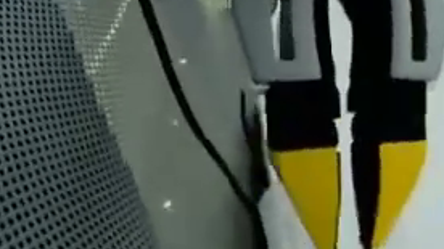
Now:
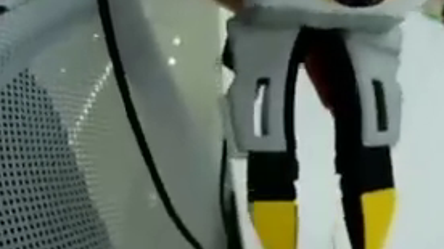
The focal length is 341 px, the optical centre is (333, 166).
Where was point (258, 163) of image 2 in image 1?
moved
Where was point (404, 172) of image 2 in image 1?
[437, 99]
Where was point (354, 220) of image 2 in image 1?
moved
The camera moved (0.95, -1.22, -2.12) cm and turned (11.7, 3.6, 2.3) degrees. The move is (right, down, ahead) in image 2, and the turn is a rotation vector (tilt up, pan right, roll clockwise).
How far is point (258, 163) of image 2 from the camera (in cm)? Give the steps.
Same point in image 1: it moved, so can't triangulate
Depth ≈ 14.7 cm
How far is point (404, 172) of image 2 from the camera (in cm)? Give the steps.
Same point in image 1: (437, 99)
Lens distortion: too large to triangulate
Depth ≈ 49.1 cm
